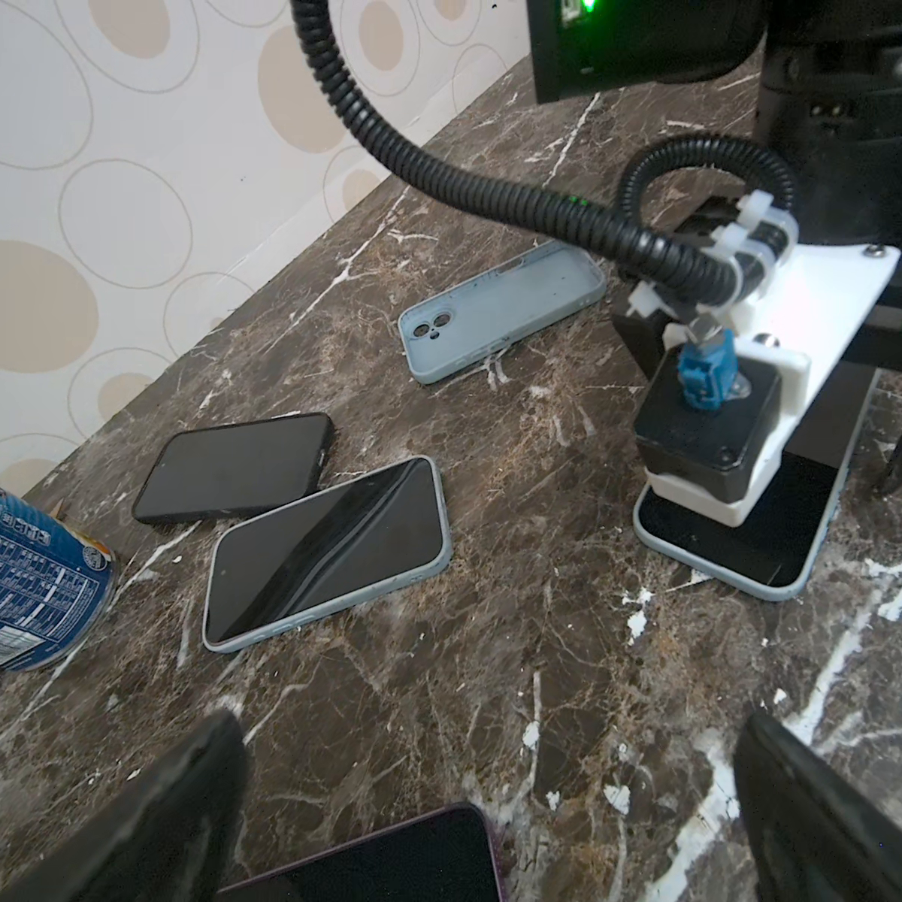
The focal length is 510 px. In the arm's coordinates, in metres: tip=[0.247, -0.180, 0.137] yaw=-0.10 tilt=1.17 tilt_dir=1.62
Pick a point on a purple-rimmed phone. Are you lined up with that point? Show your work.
Purple-rimmed phone: at (423, 859)
Where the gripper would land, going straight down: (598, 815)
Error right in the picture ≈ -0.067 m
Error up in the picture ≈ -0.011 m
Picture right, in the arm's axes = (cos(yaw), sin(yaw)) = (cos(-0.10), sin(-0.10)) = (0.995, -0.100)
Picture up, in the arm's axes = (-sin(yaw), cos(yaw)) = (0.100, 0.995)
Move = error right × picture right + error up × picture up = -0.067 × (0.995, -0.100) + (-0.011) × (0.100, 0.995) = (-0.068, -0.004) m
New position = tip + move = (0.247, -0.180) + (-0.068, -0.004) = (0.179, -0.184) m
Length of the move = √((-0.068)² + (-0.004)²) = 0.068 m
Lined up (within 0.02 m)? 0.068 ≥ 0.02, so no
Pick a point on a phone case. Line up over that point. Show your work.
Phone case: at (503, 305)
Where the gripper would land, going straight down: (598, 815)
Error right in the picture ≈ -0.027 m
Error up in the picture ≈ 0.295 m
Picture right, in the arm's axes = (cos(yaw), sin(yaw)) = (cos(-0.10), sin(-0.10)) = (0.995, -0.100)
Picture up, in the arm's axes = (-sin(yaw), cos(yaw)) = (0.100, 0.995)
Move = error right × picture right + error up × picture up = -0.027 × (0.995, -0.100) + 0.295 × (0.100, 0.995) = (0.003, 0.296) m
New position = tip + move = (0.247, -0.180) + (0.003, 0.296) = (0.250, 0.116) m
Length of the move = √(0.003² + 0.296²) = 0.296 m
Already lined up (within 0.02 m)? 0.296 ≥ 0.02, so no
